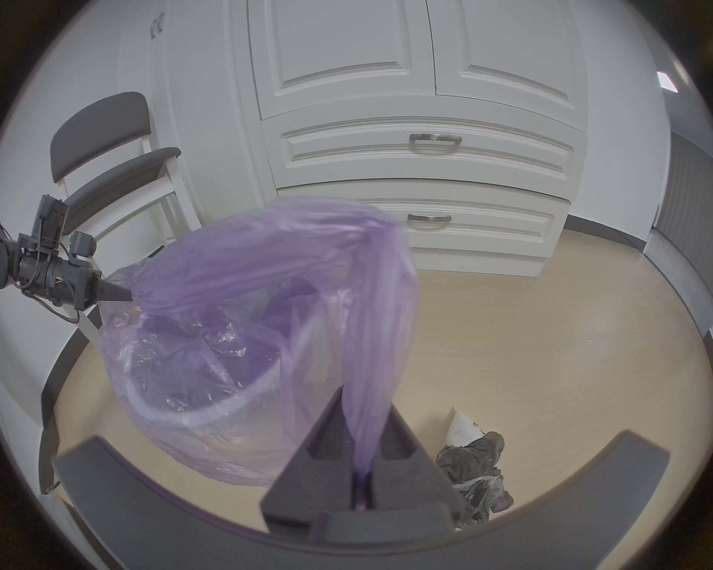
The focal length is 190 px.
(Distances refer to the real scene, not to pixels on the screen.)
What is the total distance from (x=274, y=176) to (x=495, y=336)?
0.66 meters

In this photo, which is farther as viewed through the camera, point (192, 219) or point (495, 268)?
point (495, 268)

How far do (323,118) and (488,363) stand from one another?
612mm

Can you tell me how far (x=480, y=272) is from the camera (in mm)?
524

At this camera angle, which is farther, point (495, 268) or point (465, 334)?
point (495, 268)

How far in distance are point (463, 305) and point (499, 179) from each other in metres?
0.31

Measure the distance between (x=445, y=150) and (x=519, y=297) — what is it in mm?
423

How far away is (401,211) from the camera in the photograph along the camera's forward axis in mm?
453

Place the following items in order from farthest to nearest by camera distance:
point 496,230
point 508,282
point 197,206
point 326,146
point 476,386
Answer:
point 197,206 > point 508,282 > point 496,230 > point 326,146 > point 476,386

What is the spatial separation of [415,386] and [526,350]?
26.2 cm

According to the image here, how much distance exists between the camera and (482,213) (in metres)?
0.41

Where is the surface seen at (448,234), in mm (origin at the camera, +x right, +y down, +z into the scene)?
(240, -133, 464)

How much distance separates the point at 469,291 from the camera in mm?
473

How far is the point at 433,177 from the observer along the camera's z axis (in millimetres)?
380

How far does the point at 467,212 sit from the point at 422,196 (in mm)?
120

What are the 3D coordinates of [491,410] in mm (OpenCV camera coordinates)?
(229, 210, 247)

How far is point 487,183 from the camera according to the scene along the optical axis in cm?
35.8

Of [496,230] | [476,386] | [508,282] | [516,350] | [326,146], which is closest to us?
[476,386]

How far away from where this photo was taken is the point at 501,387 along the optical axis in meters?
0.27

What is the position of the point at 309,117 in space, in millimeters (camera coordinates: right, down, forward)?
(-102, -375, 337)

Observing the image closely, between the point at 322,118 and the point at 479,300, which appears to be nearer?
the point at 322,118

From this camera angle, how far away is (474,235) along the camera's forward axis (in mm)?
448

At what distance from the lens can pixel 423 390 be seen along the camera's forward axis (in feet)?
0.98
